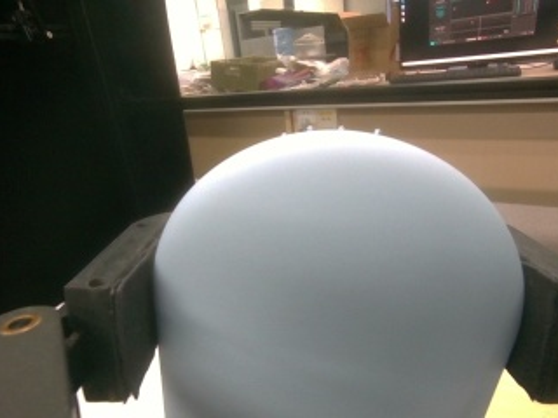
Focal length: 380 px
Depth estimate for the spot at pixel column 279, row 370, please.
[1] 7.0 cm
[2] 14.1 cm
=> 1
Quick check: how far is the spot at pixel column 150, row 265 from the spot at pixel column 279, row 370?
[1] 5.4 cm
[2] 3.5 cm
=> 2
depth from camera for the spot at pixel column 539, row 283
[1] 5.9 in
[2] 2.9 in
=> 2
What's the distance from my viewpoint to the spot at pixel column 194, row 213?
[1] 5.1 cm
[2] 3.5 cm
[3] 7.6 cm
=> 3
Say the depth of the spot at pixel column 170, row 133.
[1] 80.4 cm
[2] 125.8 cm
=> 2
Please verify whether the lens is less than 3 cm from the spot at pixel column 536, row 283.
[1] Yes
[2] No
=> 2
